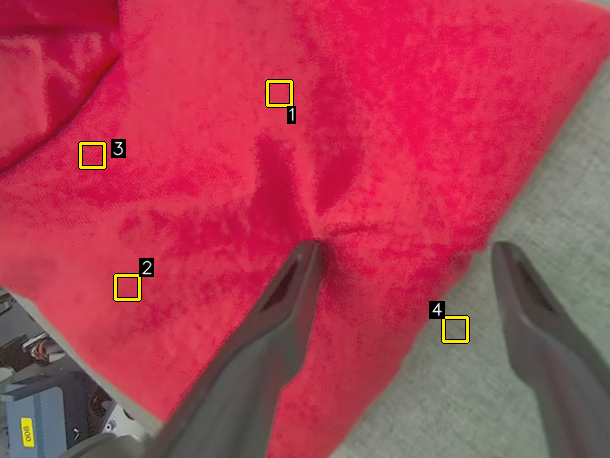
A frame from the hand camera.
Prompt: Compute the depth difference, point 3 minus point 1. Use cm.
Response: approximately 3.0 centimetres

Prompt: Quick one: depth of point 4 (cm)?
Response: approximately 11.7 centimetres

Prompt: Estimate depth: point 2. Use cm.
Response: approximately 15.7 centimetres

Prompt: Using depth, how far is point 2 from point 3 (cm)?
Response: approximately 4.6 centimetres

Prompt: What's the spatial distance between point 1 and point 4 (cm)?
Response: approximately 8.6 centimetres

